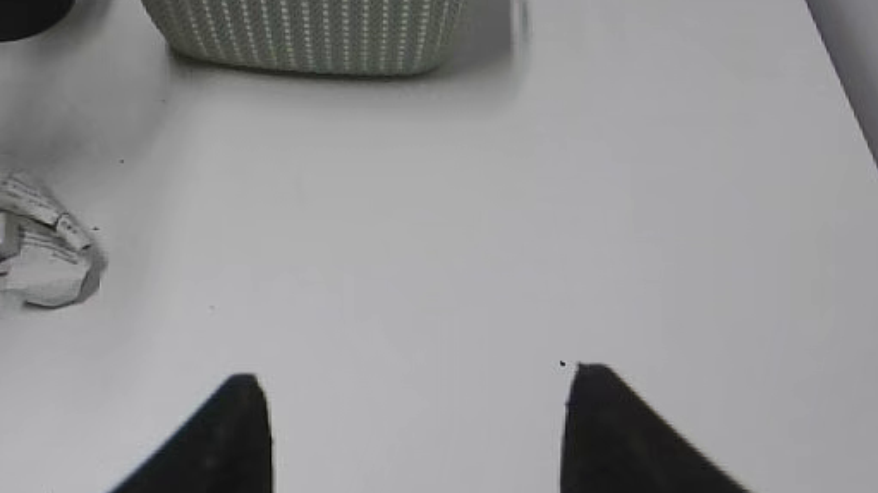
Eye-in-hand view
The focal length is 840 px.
Question: Do you know how far the fingertips are from the basket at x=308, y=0 in inches?
Answer: ~14.3in

